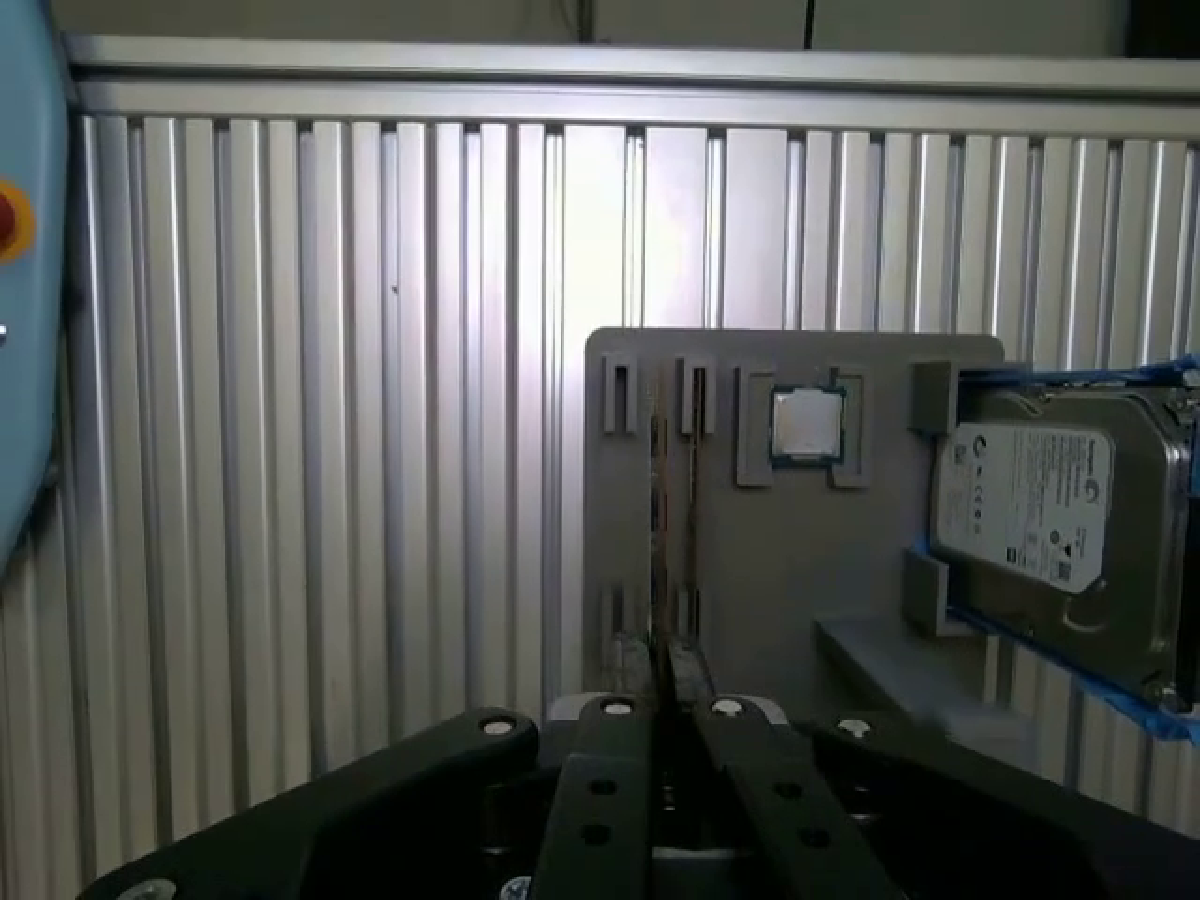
What's the camera's distance to the tray at (788, 565)? Reply in plain English.
=> I'd estimate 36 centimeters.
What's the camera's distance to the chip at (807, 424)? Reply in plain English.
=> I'd estimate 35 centimeters.
What's the camera's distance to the hard drive at (1050, 509)? Reply in plain English.
=> I'd estimate 27 centimeters.
What's the camera's distance to the ram at (666, 544)? Reply in plain English.
=> I'd estimate 36 centimeters.
Any idea how wide the chip at (807, 424) is? Reply in plain English.
=> Something like 3 centimeters.
